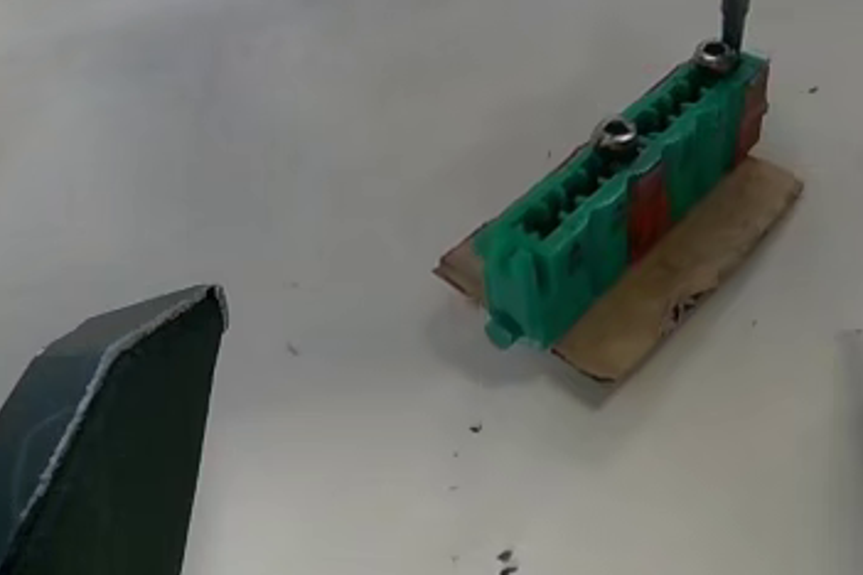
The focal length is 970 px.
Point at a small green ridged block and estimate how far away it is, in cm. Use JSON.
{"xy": [554, 249], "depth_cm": 10.6}
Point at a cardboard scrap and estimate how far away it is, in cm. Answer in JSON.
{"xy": [751, 200], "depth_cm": 12.6}
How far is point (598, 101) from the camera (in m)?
0.144
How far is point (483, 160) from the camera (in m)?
0.140
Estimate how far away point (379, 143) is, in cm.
14.5
